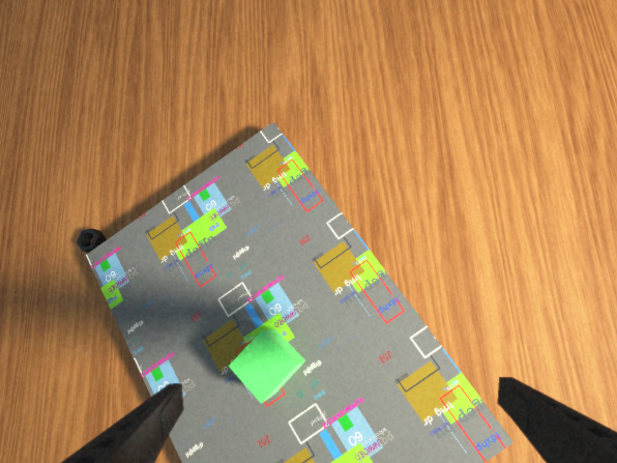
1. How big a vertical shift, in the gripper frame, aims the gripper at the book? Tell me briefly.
0.4 cm up in the wrist view.
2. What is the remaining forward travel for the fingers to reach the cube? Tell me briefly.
6.1 cm forward.
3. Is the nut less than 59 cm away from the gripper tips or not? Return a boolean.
True
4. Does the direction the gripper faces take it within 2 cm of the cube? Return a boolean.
False
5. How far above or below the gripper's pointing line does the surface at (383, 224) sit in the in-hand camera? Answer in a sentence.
Offset is 5.0 cm up.
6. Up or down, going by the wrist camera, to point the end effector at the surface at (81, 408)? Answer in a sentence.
Camera frame says down.
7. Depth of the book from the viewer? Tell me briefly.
Roughly 20.7 cm.
